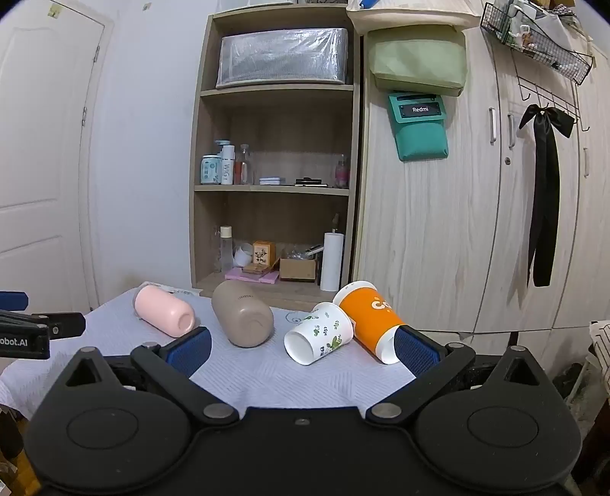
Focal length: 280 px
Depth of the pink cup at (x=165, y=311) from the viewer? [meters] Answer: About 0.394 m.
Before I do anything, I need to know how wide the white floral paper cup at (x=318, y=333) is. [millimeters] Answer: About 59 mm.
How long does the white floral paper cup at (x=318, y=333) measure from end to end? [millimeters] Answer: About 100 mm.
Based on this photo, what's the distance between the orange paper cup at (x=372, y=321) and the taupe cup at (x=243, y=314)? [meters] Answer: About 0.182 m.
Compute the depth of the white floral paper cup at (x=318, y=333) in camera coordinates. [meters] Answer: About 0.366 m.
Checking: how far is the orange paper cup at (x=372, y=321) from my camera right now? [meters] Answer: About 0.394 m.
